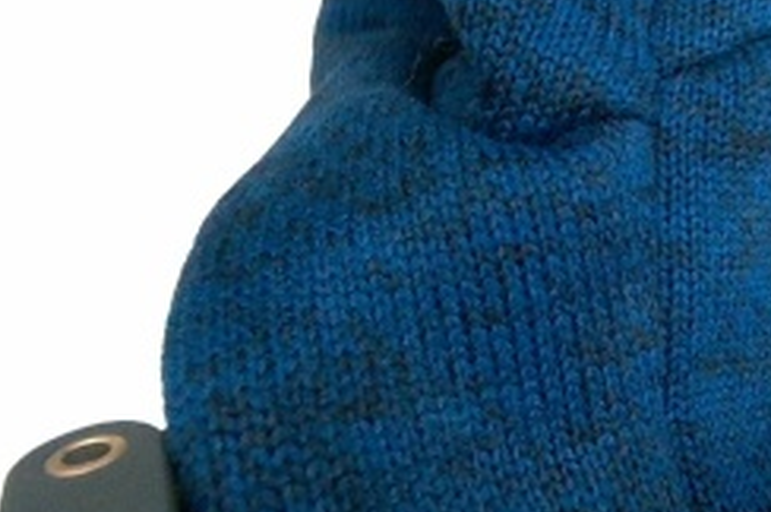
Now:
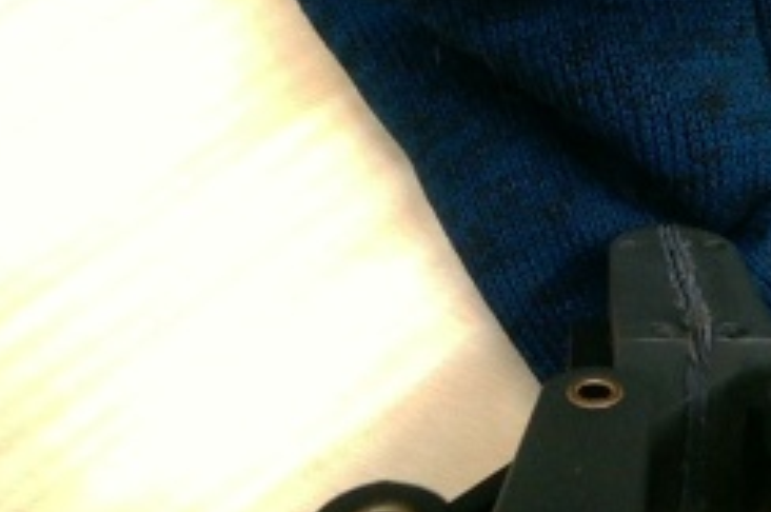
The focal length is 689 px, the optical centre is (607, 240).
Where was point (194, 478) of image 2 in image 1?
out of view
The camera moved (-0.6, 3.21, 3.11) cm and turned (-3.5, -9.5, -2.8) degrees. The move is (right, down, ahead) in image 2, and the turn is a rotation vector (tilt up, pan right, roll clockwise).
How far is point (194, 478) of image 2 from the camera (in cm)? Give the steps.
In image 1: out of view, so can't triangulate
Depth by eye ~ 10.5 cm
